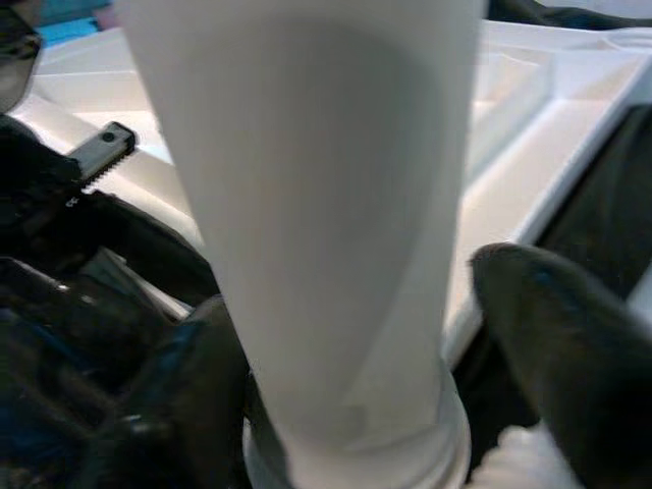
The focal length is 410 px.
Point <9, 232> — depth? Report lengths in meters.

About 0.127 meters.

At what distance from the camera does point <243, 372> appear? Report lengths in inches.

About 2.7 inches.

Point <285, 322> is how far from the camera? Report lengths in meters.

About 0.062 meters.

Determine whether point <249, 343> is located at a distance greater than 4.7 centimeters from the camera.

Yes.

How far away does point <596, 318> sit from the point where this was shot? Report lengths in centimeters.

About 6.3 centimeters.

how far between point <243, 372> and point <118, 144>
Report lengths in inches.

About 4.9 inches.

